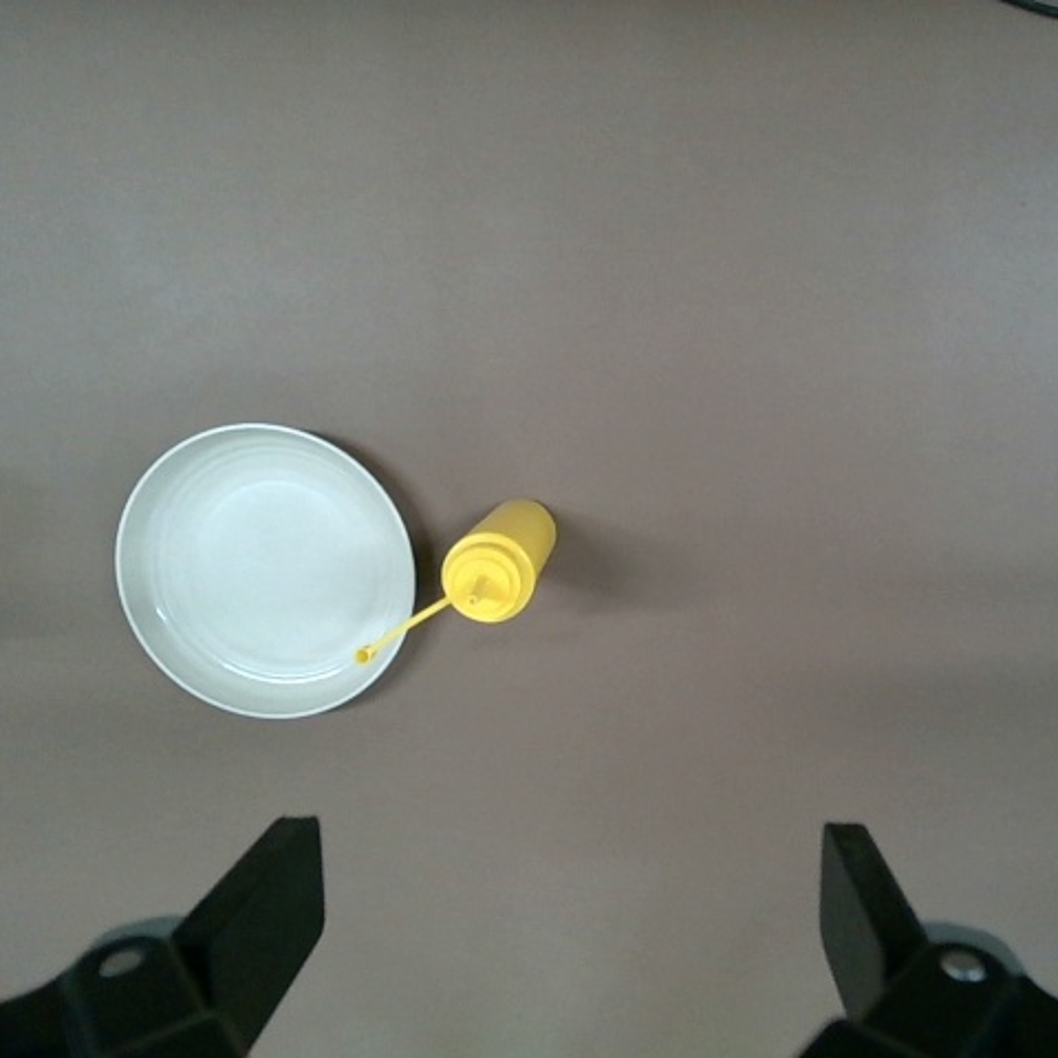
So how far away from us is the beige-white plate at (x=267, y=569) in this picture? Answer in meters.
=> 0.578 m
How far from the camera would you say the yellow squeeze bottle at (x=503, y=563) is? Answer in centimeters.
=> 43.3 cm
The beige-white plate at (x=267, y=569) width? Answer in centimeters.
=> 19.9 cm
